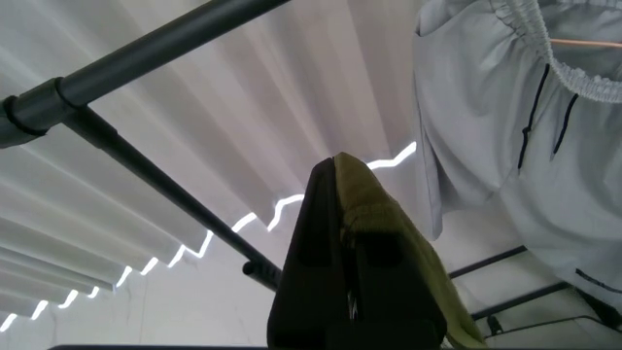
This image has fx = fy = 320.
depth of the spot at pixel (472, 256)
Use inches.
about 43.5 inches
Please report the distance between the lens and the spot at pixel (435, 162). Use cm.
about 67.0 centimetres
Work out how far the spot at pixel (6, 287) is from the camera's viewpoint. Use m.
about 1.384 metres
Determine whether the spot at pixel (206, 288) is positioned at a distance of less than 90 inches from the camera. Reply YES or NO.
YES
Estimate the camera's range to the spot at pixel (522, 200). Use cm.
about 57.8 centimetres
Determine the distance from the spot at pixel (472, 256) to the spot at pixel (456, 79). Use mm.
about 861 millimetres
